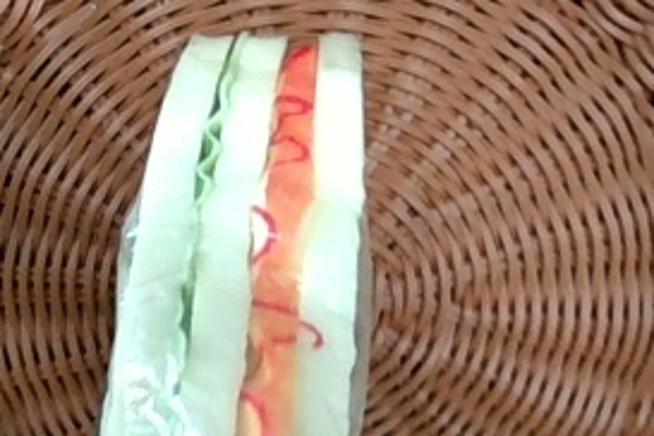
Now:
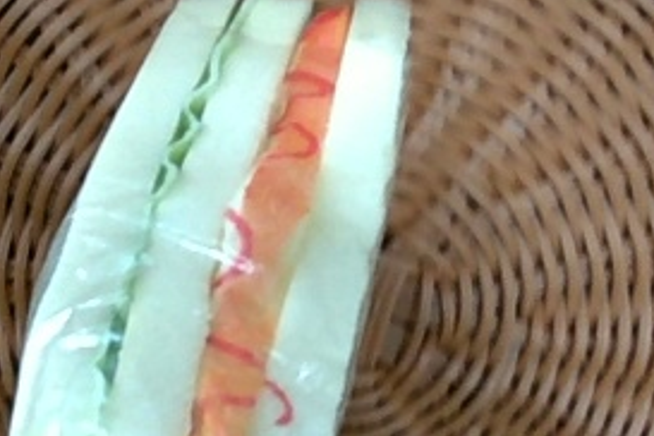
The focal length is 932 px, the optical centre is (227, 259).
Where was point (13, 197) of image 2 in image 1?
[49, 217]
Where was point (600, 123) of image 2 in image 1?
[508, 146]
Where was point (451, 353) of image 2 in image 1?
[401, 330]
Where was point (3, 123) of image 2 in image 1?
[40, 158]
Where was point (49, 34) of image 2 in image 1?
[76, 87]
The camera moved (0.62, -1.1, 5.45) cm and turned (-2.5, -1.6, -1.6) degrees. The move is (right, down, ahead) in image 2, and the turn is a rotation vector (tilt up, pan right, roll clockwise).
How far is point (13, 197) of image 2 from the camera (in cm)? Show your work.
Same point in image 1: (49, 217)
Lens distortion: small
Corrected for the turn = (49, 217) rotated by (2.5, 1.6, 1.6) degrees = (77, 172)
Disparity in x = 77 − 13 = 64 px
Pixels from centre = 77 − 227 = -150 px
Depth = (focal length × move right − pixels from centre × move ahead) ÷ disparity = (932 × 0.62 − (-150) × 5.45) ÷ 64 = (577.84 − (-817.5)) ÷ 64 = 1395.34 ÷ 64 = 21.8 cm
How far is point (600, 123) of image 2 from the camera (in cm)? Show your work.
Same point in image 1: (508, 146)
Lens distortion: small
Corrected for the turn = (508, 146) rotated by (2.5, 1.6, 1.6) degrees = (542, 112)
Disparity in x = 542 − 600 = -58 px
Pixels from centre = 542 − 227 = 315 px
Depth = (focal length × move right − pixels from centre × move ahead) ÷ disparity = (932 × 0.62 − 315 × 5.45) ÷ (-58) = (577.84 − 1716.75) ÷ (-58) = -1138.91 ÷ (-58) = 19.6 cm
